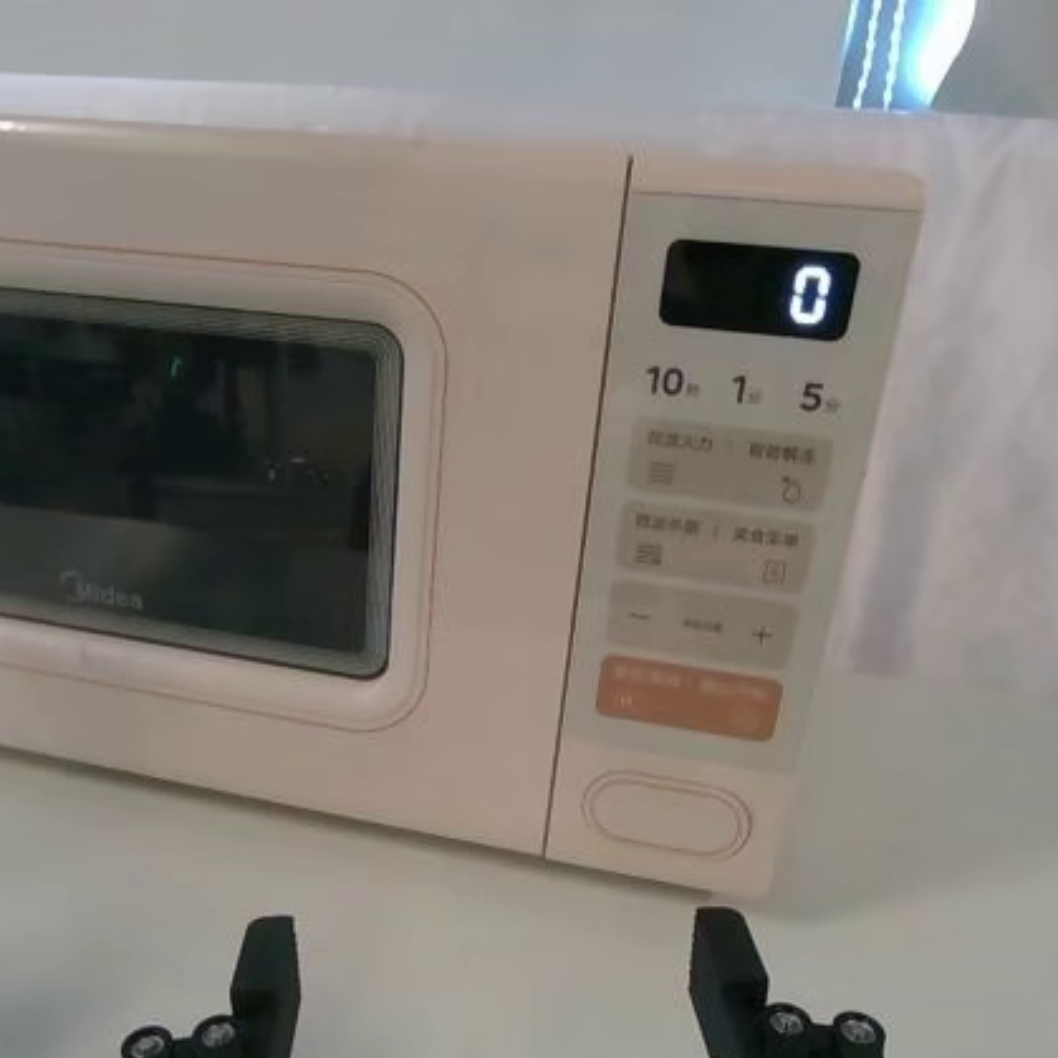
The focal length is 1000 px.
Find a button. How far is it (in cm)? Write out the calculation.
Position in the image: (688, 819)
Endpoints: (587, 800), (749, 830)
Apparent size = √((749 − 587)² + (830 − 800)²) = 165 px
Physical size ≈ 5.5 cm
Depth = focal length × physical size / apparent size = 1000 × 5.5 / 165 = 33.3 cm
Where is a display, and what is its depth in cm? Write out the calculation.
Position in the image: (733, 289)
Endpoints: (665, 280), (851, 298)
Apparent size = √((851 − 665)² + (298 − 280)²) = 187 px
Physical size ≈ 5.1 cm
Depth = focal length × physical size / apparent size = 1000 × 5.1 / 187 = 27.3 cm
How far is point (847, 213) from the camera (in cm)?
26.6
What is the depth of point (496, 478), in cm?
31.8
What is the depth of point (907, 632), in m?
0.641
